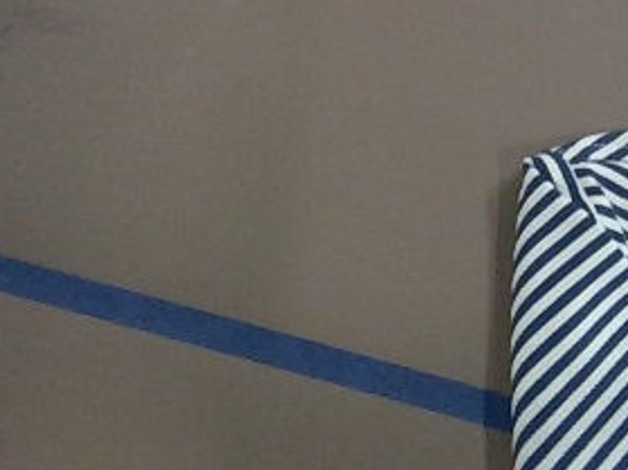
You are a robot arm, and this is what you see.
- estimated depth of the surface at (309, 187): 12.4 inches
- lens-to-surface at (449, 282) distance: 12.1 inches
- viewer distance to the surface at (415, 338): 11.8 inches
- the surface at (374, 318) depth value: 11.9 inches
